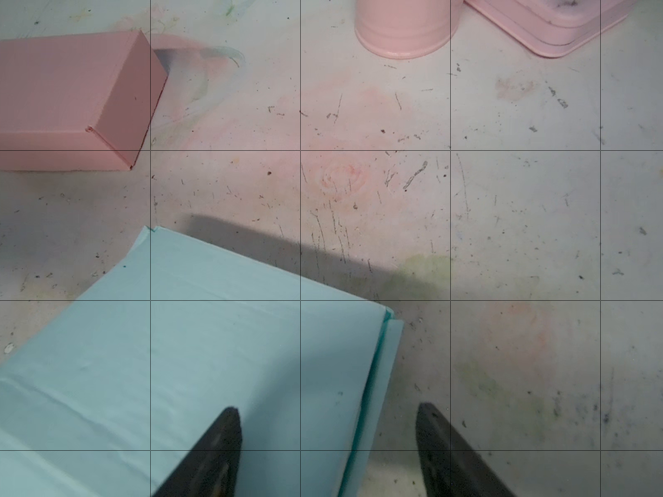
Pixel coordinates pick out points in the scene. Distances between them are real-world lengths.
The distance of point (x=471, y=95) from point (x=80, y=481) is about 304 millimetres.
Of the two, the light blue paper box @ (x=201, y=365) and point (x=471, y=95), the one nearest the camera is the light blue paper box @ (x=201, y=365).
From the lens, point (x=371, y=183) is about 212 millimetres away.
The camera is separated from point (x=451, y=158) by 212 millimetres.
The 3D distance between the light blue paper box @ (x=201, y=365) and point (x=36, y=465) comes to 57 millimetres.
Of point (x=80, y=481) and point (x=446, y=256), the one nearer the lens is point (x=80, y=481).
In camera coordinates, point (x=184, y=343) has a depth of 118 millimetres.
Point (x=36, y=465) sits 89 millimetres from the camera.
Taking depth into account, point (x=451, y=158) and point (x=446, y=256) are 73 millimetres apart.
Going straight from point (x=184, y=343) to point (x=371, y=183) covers 156 millimetres.
